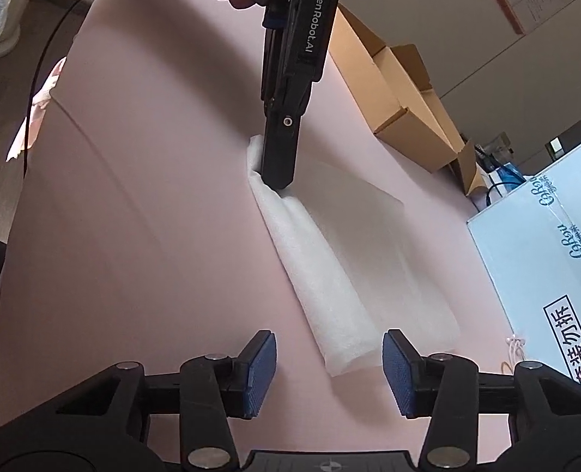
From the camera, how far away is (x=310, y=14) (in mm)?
186

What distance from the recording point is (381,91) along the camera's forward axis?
460 millimetres

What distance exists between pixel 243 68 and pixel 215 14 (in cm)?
8.1

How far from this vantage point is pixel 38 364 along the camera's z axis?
4.24 inches

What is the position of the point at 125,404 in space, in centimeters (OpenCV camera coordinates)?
(-3.3, 3.3, 7.1)

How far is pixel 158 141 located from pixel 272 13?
0.109 m

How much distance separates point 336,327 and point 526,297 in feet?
1.315

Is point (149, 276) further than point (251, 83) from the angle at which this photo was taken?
No

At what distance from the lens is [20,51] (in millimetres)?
1037

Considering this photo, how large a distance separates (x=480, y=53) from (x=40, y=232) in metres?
2.343

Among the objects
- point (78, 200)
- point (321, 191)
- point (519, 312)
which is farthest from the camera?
point (519, 312)

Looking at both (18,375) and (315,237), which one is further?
(315,237)

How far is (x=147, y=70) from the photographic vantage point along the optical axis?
8.95 inches

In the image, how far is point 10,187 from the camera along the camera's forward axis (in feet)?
2.766

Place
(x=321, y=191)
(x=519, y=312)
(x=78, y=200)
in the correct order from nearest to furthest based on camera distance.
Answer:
1. (x=78, y=200)
2. (x=321, y=191)
3. (x=519, y=312)

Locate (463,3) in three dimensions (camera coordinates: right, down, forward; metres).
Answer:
(0.821, -1.153, 1.632)

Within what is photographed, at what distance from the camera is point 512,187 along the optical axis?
0.720m

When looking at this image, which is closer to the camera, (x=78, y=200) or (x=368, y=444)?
(x=78, y=200)

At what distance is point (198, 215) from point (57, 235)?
0.074 meters

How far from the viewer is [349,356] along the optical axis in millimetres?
182

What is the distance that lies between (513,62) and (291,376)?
97.54 inches

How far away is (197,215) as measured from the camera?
195 millimetres

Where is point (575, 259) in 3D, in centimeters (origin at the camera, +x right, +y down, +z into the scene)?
(36.2, 2.8, 42.7)
